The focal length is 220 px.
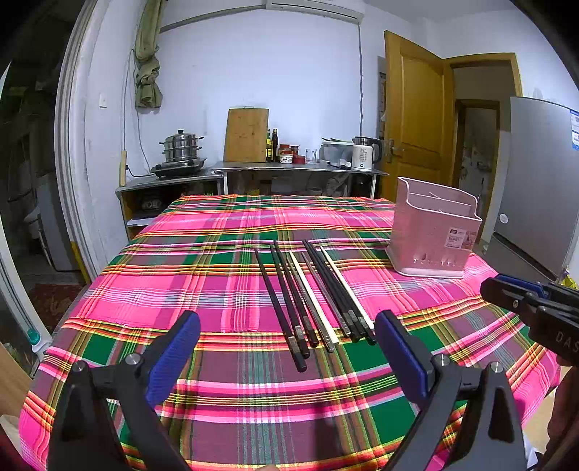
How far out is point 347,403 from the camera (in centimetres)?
14.6

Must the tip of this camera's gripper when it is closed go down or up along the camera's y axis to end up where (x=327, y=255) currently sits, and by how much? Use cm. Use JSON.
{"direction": "up", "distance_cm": 2.4}

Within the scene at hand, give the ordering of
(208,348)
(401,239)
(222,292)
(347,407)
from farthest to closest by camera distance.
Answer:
(401,239) > (222,292) > (208,348) > (347,407)

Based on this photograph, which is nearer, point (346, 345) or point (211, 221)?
point (346, 345)

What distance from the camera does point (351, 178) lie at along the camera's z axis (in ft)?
5.758

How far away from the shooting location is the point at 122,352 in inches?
6.53

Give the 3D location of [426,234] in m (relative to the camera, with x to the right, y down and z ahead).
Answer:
(0.208, -0.021, 0.284)

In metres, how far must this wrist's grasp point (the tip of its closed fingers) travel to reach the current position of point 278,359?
0.089

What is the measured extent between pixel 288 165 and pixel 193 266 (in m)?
1.275

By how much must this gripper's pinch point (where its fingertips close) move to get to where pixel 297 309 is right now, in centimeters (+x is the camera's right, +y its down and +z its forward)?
(1.3, 3.4, 11.9)

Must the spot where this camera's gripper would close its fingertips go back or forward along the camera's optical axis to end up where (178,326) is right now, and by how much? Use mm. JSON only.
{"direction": "back", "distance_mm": 43}

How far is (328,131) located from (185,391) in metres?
1.883

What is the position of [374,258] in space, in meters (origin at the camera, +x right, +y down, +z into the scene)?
(0.152, 0.015, 0.363)

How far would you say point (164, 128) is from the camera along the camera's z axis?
1.381m

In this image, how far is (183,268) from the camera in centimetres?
31.1

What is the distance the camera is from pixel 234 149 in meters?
1.537

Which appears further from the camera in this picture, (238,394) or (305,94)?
(305,94)

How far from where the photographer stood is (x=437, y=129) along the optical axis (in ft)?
4.516

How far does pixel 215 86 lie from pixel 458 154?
335.0cm

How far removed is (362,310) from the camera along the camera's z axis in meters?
0.244

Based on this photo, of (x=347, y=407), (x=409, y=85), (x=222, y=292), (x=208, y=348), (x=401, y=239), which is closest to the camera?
(x=347, y=407)

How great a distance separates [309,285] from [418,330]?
152 mm

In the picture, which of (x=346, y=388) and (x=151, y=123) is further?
(x=151, y=123)

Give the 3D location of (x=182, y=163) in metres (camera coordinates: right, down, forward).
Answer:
(-0.629, -0.521, 1.187)

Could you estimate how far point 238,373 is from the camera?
0.172m

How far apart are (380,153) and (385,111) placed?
406mm

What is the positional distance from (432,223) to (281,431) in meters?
0.313
